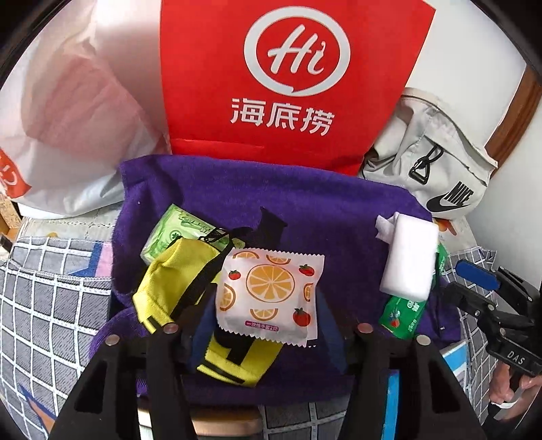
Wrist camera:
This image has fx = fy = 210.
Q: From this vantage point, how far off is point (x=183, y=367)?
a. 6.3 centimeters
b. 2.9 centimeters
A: a
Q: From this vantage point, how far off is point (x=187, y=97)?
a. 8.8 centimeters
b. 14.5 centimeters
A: b
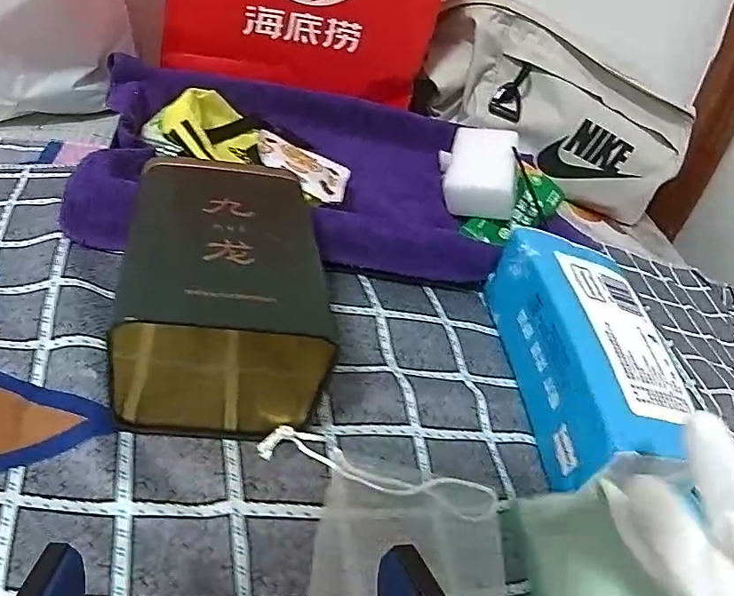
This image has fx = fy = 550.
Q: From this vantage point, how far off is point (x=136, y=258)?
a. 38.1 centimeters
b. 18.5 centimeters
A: b
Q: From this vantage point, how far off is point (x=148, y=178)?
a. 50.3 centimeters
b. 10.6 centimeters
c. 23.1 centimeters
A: c
